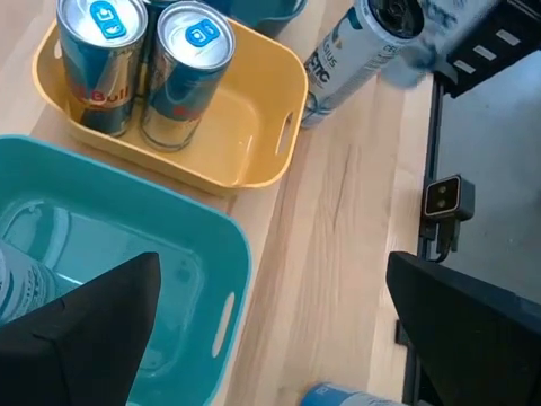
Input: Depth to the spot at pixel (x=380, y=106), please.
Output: 19.0 inches
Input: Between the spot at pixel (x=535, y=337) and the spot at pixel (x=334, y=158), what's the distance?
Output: 14.7 inches
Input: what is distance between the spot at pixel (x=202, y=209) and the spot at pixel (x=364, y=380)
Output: 9.7 inches
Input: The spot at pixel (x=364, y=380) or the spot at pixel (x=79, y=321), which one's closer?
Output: the spot at pixel (x=79, y=321)
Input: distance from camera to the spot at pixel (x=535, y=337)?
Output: 2.5 inches
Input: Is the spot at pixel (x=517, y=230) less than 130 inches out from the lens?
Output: yes
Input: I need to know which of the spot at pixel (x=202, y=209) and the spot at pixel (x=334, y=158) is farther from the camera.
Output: the spot at pixel (x=334, y=158)
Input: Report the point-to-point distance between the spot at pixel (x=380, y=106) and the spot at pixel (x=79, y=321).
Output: 18.8 inches
